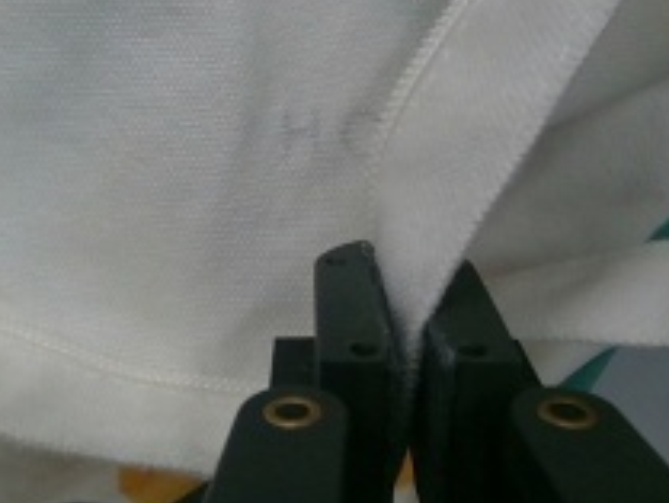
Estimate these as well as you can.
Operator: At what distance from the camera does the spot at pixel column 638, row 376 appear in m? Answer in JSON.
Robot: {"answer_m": 0.183}
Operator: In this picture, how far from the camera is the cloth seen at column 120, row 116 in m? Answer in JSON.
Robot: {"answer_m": 0.158}
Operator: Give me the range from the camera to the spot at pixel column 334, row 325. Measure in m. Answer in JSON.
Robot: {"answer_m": 0.090}
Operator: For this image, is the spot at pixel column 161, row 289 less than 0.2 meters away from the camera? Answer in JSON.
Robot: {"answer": true}
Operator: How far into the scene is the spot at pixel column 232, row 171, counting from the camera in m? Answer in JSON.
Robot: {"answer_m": 0.154}
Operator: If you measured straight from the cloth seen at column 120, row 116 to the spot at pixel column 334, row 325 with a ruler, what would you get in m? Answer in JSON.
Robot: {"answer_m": 0.093}
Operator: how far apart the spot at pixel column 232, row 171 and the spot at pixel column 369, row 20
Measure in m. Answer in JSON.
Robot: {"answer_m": 0.045}
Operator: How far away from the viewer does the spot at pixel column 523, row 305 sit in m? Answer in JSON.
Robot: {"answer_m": 0.162}
